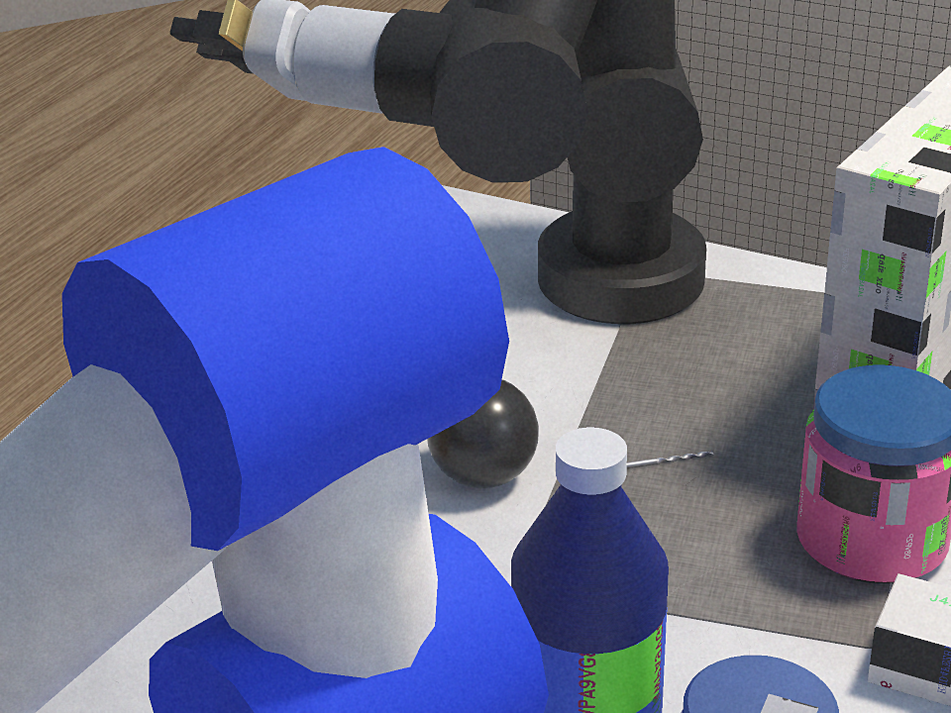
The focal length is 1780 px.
Comparing the bottle located at x=594, y=584 with the jar located at x=878, y=474, the nearer to the camera is the bottle.
The difference in camera distance, pixel x=498, y=211 minus pixel x=599, y=191, is 19.2 cm.
Looking through the camera, the ball located at x=489, y=441 is about 102.4 cm away.
The camera sees pixel x=649, y=49 at a depth of 113.2 cm.
Comparing pixel x=562, y=663 with pixel x=368, y=74, the object at greater depth is pixel x=368, y=74.
Judging by eye, pixel x=767, y=426 is 111.1 cm from the camera.
